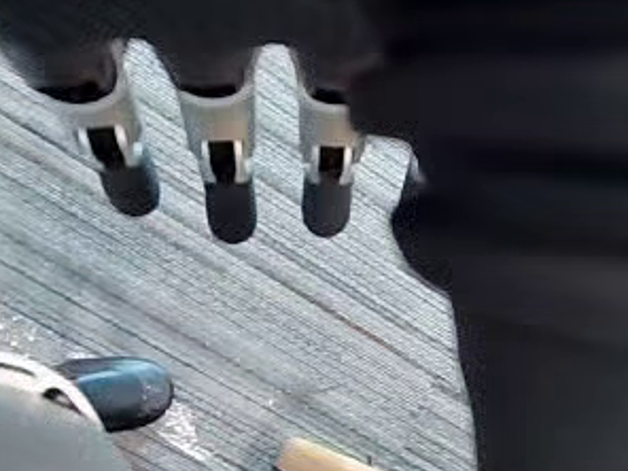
What distance separates the point at <285, 230> from the camera?
1) 2.461 metres
2) 0.595 metres
3) 1.533 metres
4) 0.955 metres
2)
What is the distance between the camera and the point at <143, 234>?
1) 0.923 metres
2) 0.213 metres
3) 0.566 metres
4) 0.347 metres
3)
Range to the point at <90, 281>?
1) 0.551 metres
2) 0.387 metres
1)
How far is the point at <90, 281> away from the point at <143, 234>?
1) 0.033 metres
2) 0.061 metres
3) 0.111 metres
2)
Which object, the point at <45, 259> or the point at <363, 39>, has more distance to the camera?
1) the point at <45, 259>
2) the point at <363, 39>
1)
